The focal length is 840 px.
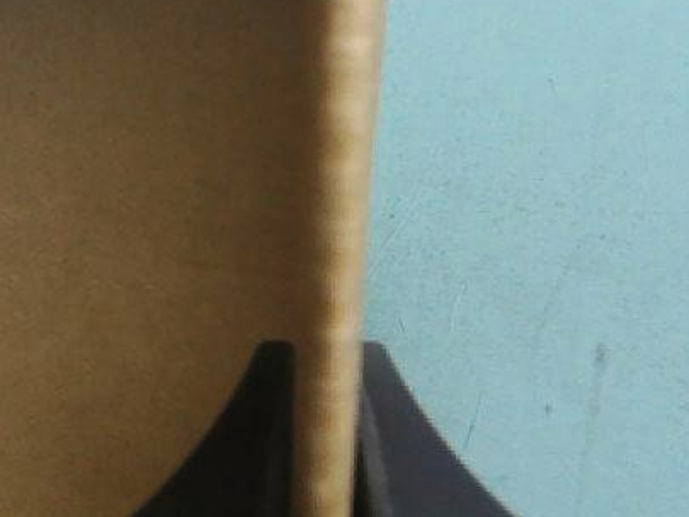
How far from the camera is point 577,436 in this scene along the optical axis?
407 mm

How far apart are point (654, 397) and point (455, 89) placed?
0.590 feet

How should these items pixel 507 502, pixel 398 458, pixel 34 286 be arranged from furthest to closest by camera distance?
pixel 507 502
pixel 34 286
pixel 398 458

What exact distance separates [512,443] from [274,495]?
1.102ft

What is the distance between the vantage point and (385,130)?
433 mm

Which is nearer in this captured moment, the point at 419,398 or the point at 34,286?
the point at 34,286

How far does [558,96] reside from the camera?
0.45 meters

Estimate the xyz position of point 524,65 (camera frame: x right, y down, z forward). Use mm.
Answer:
(97, -104, 450)

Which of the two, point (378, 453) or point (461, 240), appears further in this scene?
point (461, 240)

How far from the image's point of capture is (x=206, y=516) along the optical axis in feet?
0.26

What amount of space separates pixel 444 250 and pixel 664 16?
18.9cm

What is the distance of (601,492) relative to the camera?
15.81 inches

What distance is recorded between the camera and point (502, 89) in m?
0.45

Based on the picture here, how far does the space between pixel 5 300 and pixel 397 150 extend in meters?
0.28

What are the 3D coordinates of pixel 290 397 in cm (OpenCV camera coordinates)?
(-0.7, 1.7, 10.3)

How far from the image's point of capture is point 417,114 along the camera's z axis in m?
0.44

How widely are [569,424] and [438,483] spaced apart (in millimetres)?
340

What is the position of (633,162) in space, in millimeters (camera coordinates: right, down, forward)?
(150, -51, 444)

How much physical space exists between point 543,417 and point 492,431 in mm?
25

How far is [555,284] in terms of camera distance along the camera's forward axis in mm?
423

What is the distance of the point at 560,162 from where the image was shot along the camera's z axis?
43.9 centimetres

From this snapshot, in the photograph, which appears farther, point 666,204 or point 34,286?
point 666,204

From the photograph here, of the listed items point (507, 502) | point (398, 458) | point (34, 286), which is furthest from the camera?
point (507, 502)
